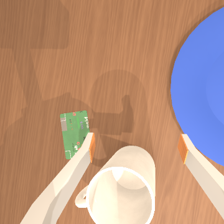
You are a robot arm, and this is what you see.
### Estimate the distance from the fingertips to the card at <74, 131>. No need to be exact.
The fingertips are 21cm from the card at <74, 131>.

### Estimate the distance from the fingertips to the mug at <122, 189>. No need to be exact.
The fingertips are 19cm from the mug at <122, 189>.

